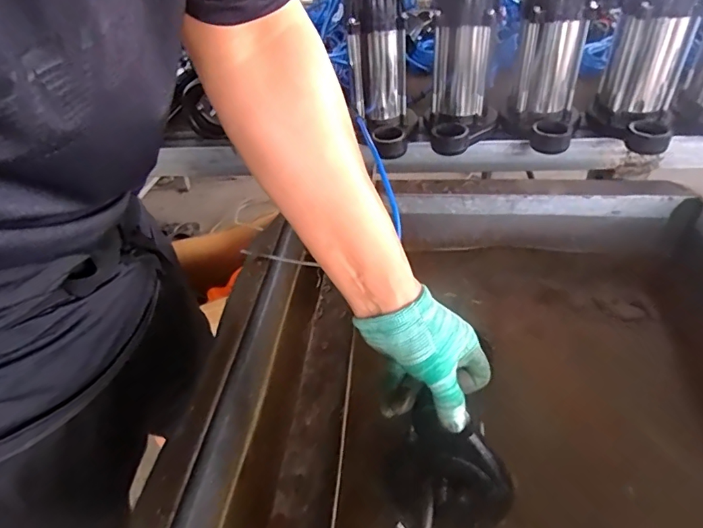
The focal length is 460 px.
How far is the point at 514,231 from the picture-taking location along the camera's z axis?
0.683 meters

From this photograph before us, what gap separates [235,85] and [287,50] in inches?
1.89

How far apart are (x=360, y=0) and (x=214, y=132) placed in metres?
0.340

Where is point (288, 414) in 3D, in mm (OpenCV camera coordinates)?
(-81, 194, 609)

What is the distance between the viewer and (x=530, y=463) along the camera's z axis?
0.529 metres

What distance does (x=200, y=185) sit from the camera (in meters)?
1.990

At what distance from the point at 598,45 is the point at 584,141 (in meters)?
0.341

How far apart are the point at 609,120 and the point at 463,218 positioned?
0.287 metres

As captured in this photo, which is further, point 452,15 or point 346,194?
point 452,15

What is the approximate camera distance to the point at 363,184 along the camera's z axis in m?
0.378

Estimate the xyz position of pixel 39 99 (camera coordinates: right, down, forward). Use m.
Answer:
(-0.139, -0.074, 0.206)

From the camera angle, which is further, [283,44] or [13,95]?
[283,44]

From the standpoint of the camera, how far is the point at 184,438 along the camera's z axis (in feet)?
1.316

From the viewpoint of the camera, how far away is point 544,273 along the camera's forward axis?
68.9 cm

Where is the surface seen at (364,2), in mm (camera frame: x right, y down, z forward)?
(19, -364, 635)

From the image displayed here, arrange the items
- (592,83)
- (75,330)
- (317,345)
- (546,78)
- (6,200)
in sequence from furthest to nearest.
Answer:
(592,83), (546,78), (317,345), (75,330), (6,200)

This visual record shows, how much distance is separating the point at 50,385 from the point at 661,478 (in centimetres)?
58.8

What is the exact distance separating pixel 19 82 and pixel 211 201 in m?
1.900

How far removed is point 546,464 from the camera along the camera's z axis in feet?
1.717

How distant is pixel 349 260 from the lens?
15.33 inches

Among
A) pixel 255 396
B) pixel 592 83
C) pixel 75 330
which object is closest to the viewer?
pixel 75 330

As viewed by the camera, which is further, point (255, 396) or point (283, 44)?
point (255, 396)

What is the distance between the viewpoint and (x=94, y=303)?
0.408 metres
